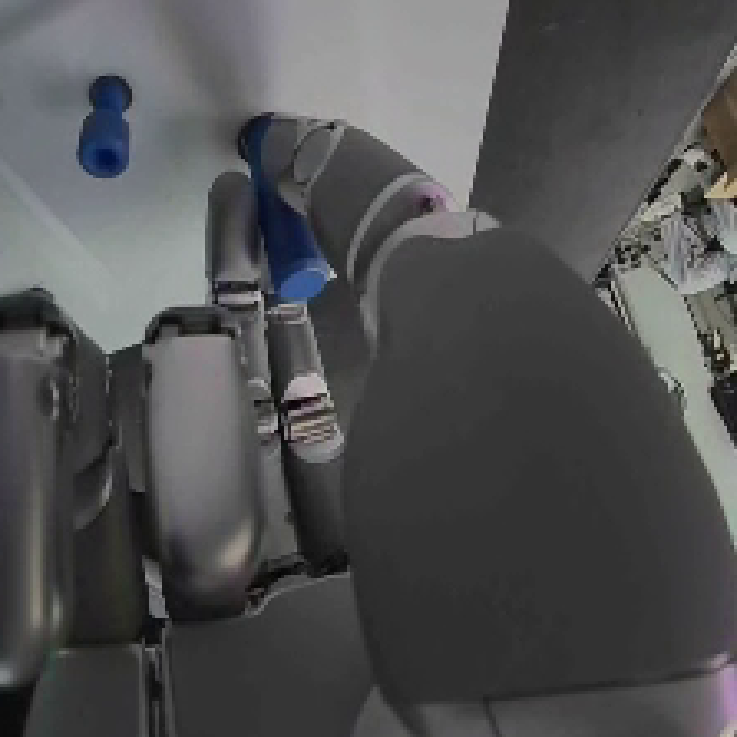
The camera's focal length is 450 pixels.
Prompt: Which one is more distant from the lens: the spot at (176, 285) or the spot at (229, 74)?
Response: The spot at (176, 285).

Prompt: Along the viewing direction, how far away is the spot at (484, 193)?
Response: 8.4 inches.

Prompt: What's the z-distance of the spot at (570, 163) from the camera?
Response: 8.3 inches.

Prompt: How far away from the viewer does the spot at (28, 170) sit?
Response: 4.3 inches.

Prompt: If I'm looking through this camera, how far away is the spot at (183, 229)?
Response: 6.2 inches.

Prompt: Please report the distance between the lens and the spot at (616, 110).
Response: 7.1 inches.

